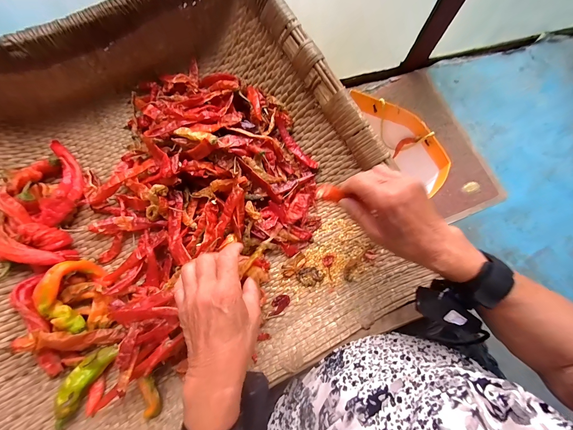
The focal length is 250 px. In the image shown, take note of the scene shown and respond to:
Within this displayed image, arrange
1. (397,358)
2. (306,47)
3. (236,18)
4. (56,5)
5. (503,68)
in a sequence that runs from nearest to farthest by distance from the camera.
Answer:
(397,358) → (306,47) → (236,18) → (56,5) → (503,68)

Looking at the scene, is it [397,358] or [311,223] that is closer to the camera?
[397,358]

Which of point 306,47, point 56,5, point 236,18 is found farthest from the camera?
point 56,5

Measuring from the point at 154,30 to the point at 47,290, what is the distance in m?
0.41

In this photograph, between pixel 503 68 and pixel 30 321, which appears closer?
pixel 30 321

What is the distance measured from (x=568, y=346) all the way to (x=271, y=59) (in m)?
0.51

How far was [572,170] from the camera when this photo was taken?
0.95 metres

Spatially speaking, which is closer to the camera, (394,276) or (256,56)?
(394,276)

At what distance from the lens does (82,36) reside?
35.6 cm

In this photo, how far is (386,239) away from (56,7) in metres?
0.87

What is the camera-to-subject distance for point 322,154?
402 mm

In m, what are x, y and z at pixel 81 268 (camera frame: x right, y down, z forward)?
(-0.281, 0.073, 0.341)

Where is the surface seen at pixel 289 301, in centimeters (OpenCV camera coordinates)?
(0.5, 12.5, 36.1)

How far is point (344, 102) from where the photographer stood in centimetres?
35.7

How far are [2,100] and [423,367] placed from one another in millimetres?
673

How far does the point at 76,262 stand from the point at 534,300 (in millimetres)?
542

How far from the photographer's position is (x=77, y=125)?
1.413 ft

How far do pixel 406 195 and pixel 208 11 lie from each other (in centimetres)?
46.9

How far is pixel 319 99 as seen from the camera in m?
0.38

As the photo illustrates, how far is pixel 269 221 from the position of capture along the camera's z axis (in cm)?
36.8

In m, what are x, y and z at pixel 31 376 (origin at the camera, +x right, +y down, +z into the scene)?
(-0.314, 0.199, 0.306)

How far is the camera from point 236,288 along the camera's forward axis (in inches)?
9.83

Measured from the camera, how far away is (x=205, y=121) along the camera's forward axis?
1.240 feet
